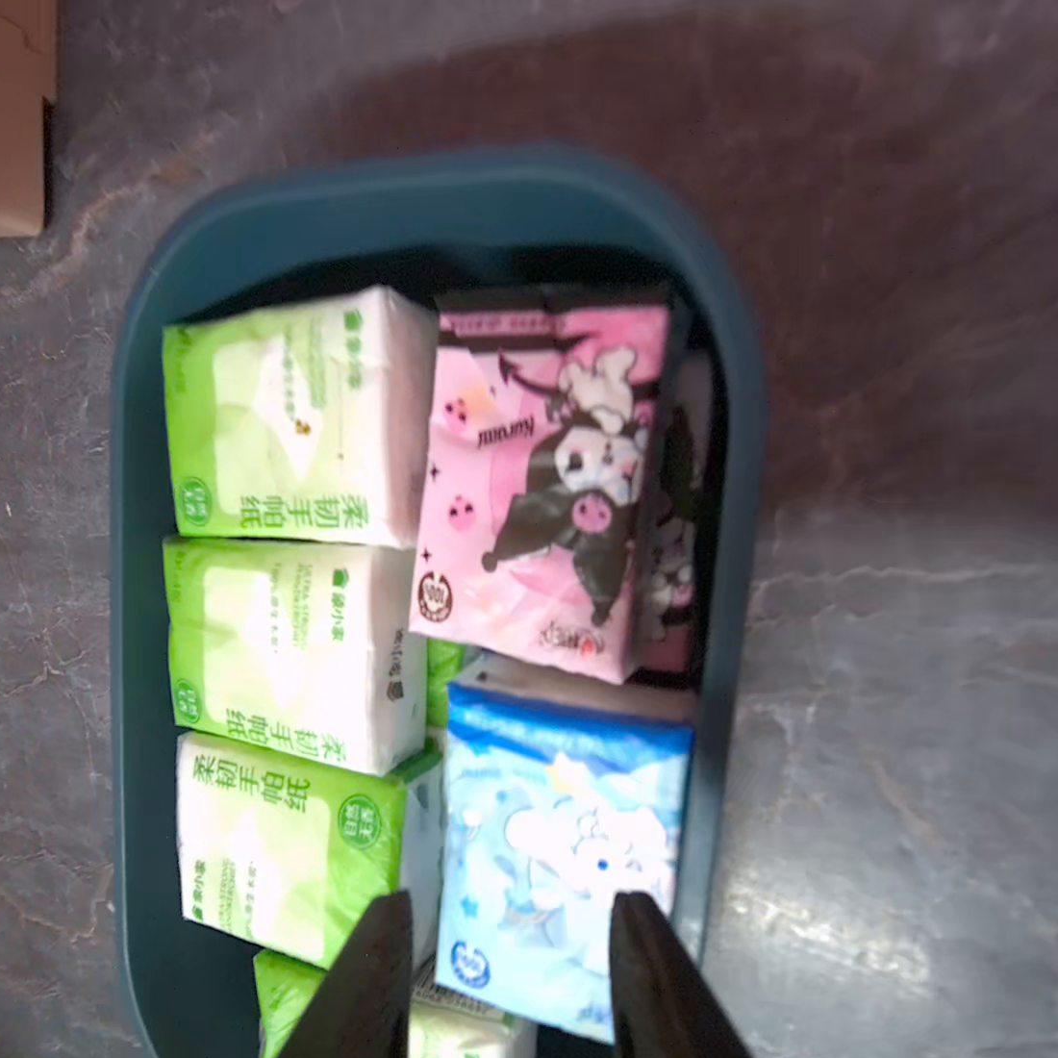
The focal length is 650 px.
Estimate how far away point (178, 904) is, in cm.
20.0
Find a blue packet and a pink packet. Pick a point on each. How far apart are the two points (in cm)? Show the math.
Blue packet: pixel (566, 783), depth ≈ 13.5 cm
Pink packet: pixel (547, 382), depth ≈ 12.7 cm
Offset in the image plane ≈ 7.6 cm
Depth offset = 13.5 - 12.7 = 0.8 cm
Total distance = √(offset in the image plane² + depth offset²) = √(7.6² + 0.8²) = 7.6 cm
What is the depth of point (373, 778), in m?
0.161
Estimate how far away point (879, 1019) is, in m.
0.170
